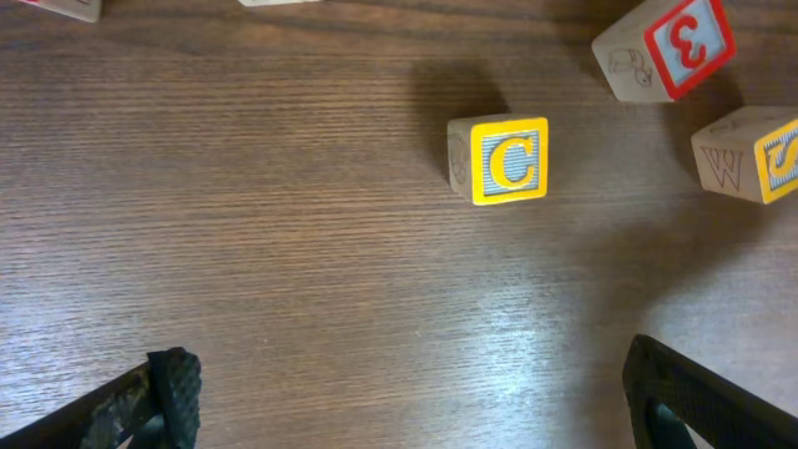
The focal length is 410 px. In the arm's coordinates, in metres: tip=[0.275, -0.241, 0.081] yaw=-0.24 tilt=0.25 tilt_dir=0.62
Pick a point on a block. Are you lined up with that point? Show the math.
Block: pixel (668, 44)
Going straight down, the gripper lands at: (364, 246)
Offset right in the image ≈ 0.107 m
Offset up in the image ≈ 0.084 m
Image right, in the arm's axes = (cos(yaw), sin(yaw)) = (cos(-0.24), sin(-0.24)) = (0.971, -0.238)
Image up, in the arm's axes = (-sin(yaw), cos(yaw)) = (0.238, 0.971)
Move = offset right × image right + offset up × image up = 0.107 × (0.971, -0.238) + 0.084 × (0.238, 0.971) = (0.124, 0.056) m
Target = tip + move = (0.275, -0.241) + (0.124, 0.056) = (0.399, -0.185) m
Distance to move = √(0.124² + 0.056²) = 0.136 m
Lined up (within 0.02 m)? 0.136 ≥ 0.02, so no
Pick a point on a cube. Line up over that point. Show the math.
Cube: pixel (746, 145)
Going straight down, the gripper lands at: (364, 246)
Offset right in the image ≈ 0.155 m
Offset up in the image ≈ 0.048 m
Image right, in the arm's axes = (cos(yaw), sin(yaw)) = (cos(-0.24), sin(-0.24)) = (0.971, -0.238)
Image up, in the arm's axes = (-sin(yaw), cos(yaw)) = (0.238, 0.971)
Move = offset right × image right + offset up × image up = 0.155 × (0.971, -0.238) + 0.048 × (0.238, 0.971) = (0.162, 0.010) m
Target = tip + move = (0.275, -0.241) + (0.162, 0.010) = (0.437, -0.231) m
Distance to move = √(0.162² + 0.010²) = 0.162 m
Lined up to begin with (within 0.02 m)? 0.162 ≥ 0.02, so no
